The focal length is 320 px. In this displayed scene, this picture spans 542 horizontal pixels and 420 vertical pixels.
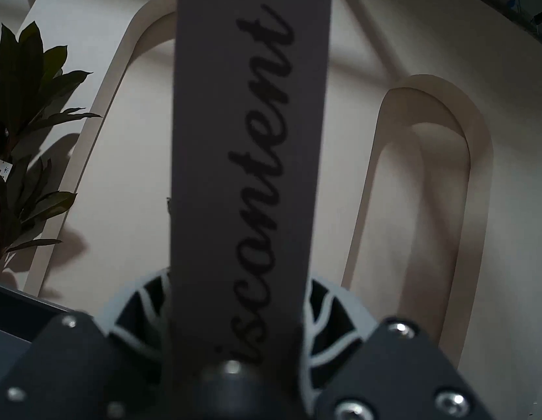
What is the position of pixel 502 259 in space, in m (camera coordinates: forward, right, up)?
(1.739, 1.299, -0.293)

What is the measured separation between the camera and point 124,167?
1442mm

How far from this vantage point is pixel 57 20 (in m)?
1.202

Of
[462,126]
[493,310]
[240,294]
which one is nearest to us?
[240,294]

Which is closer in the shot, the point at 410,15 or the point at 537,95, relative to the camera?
the point at 410,15

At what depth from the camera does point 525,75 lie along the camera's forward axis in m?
1.948

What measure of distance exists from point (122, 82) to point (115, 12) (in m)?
0.335

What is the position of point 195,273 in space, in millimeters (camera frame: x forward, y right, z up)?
(71, -17, -15)

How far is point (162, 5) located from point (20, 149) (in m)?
0.982

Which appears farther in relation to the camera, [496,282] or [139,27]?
[496,282]

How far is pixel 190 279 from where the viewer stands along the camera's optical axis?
0.071 meters

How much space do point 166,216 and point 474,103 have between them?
1837 millimetres

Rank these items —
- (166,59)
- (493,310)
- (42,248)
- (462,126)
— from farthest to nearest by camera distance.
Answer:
(462,126), (493,310), (166,59), (42,248)

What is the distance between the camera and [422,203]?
1850 millimetres

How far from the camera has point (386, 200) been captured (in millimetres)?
1789

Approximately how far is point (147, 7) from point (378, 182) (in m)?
1.512

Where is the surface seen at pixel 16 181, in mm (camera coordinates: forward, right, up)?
(1063, -974, 94)

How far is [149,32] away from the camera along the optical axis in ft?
4.920

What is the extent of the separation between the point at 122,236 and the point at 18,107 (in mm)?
715

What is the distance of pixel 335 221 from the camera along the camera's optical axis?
4.890 feet

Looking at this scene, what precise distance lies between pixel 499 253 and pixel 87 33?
2398mm

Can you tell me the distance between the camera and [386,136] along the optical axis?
71.55 inches

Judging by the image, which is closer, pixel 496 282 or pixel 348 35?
pixel 348 35
